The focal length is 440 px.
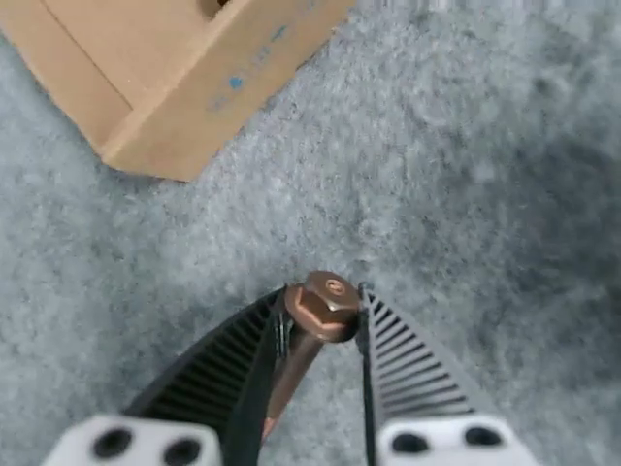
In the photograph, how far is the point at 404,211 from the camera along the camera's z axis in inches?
6.40

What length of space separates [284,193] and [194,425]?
112 mm

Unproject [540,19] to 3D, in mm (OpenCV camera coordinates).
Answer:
(79, -73, 150)

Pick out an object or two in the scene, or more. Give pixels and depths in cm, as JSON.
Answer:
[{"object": "cardboard box", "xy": [176, 87], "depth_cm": 13.4}, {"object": "copper bolt", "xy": [312, 325], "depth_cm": 11.3}]

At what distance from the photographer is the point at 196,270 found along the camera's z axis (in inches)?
7.44

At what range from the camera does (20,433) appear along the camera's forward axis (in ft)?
0.72

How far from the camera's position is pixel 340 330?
113mm

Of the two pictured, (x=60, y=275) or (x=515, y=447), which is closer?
(x=515, y=447)

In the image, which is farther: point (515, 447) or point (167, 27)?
point (167, 27)

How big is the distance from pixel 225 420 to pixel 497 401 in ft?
0.37

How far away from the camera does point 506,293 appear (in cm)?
15.2

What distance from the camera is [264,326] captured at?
0.365 ft

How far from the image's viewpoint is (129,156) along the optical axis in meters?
0.14

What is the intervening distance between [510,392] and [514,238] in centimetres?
5.3

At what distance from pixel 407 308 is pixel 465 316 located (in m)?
0.02

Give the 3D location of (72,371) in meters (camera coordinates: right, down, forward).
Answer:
(-0.113, 0.066, 0.209)

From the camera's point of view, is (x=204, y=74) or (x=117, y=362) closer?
(x=204, y=74)

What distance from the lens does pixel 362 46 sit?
0.552ft
